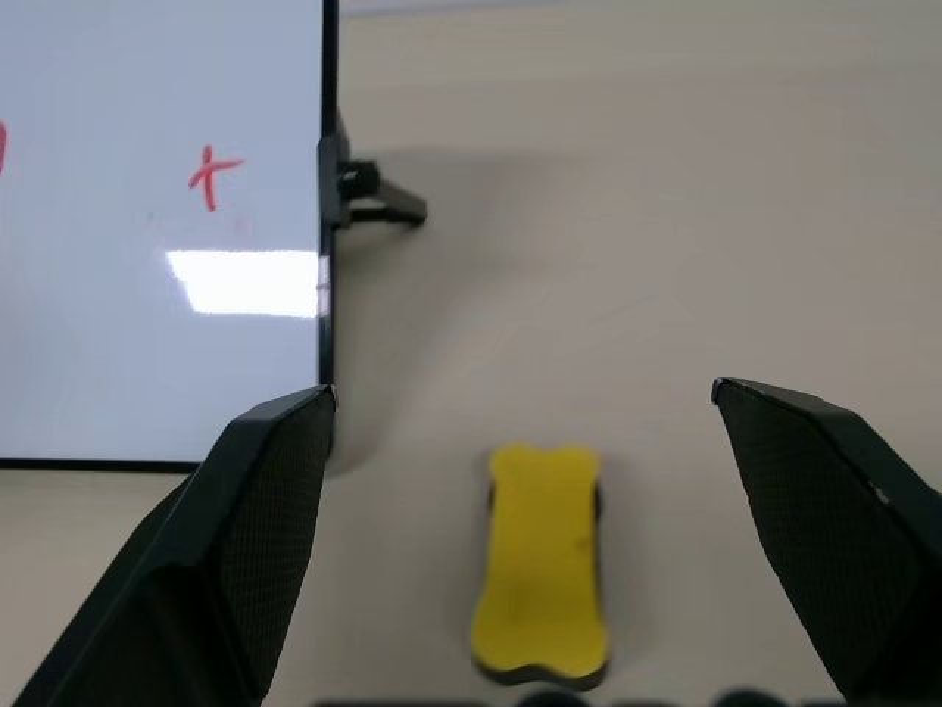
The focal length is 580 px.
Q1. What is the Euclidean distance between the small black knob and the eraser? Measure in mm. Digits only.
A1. 149

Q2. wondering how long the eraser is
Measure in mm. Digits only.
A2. 75

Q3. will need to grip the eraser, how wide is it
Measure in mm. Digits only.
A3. 37

